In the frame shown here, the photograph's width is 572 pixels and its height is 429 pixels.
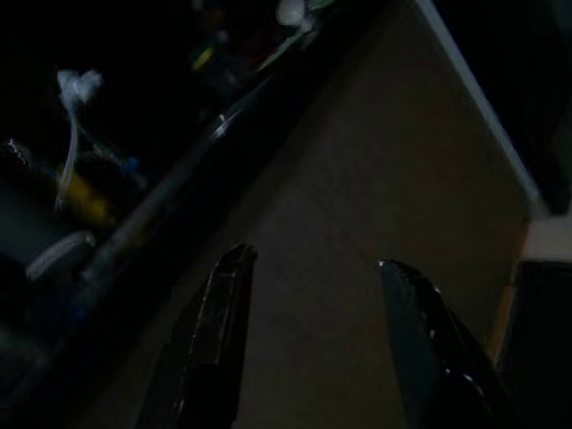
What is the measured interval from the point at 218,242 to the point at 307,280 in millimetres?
158

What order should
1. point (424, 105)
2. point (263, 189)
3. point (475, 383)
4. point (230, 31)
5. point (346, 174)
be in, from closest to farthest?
point (475, 383) → point (263, 189) → point (346, 174) → point (424, 105) → point (230, 31)

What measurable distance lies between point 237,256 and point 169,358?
34mm

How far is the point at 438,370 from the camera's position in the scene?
0.069 m

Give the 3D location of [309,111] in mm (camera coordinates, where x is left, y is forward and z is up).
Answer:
(-33, 590, 160)

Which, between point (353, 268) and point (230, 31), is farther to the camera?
point (230, 31)

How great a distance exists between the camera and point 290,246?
53.5cm

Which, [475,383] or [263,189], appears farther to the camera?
[263,189]

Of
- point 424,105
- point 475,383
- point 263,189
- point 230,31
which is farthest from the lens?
point 230,31

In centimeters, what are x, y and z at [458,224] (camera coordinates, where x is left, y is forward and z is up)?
(-38.8, 83.0, -3.5)

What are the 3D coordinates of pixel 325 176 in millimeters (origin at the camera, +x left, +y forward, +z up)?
(-60, 597, 55)

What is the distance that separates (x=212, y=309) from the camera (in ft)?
0.254

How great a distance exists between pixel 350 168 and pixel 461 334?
57.3cm

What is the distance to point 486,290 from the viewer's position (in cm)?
87.4

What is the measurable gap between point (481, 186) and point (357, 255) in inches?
18.90

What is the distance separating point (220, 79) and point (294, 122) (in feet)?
1.740

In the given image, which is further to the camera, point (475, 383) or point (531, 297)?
point (531, 297)

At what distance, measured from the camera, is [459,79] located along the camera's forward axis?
864 millimetres

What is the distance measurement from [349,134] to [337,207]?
138mm

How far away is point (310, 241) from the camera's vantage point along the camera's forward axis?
561 mm

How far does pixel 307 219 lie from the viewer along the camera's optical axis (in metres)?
0.563

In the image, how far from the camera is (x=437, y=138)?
82.4cm

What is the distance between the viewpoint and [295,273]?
0.536m
